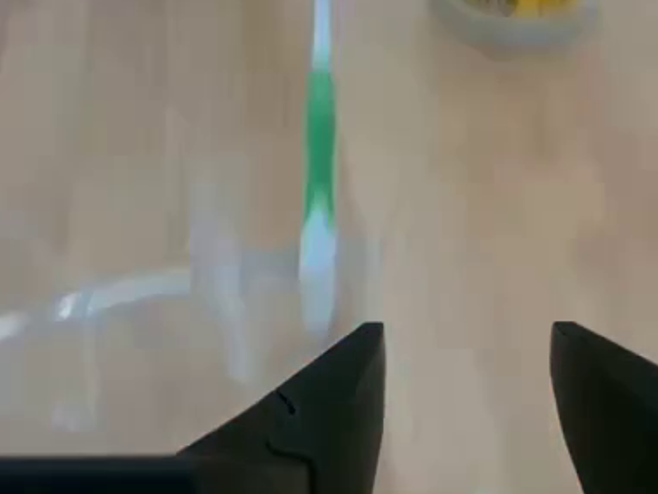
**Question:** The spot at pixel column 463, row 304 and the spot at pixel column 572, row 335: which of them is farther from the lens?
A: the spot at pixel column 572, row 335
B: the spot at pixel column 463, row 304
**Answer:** B

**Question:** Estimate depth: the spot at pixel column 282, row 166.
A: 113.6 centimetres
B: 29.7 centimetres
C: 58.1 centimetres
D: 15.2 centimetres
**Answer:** B

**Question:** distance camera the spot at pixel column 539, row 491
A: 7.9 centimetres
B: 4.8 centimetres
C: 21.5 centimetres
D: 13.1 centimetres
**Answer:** C

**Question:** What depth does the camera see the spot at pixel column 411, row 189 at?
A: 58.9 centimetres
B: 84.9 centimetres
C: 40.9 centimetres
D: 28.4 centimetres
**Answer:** D

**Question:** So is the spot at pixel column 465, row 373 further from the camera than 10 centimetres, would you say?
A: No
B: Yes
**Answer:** B

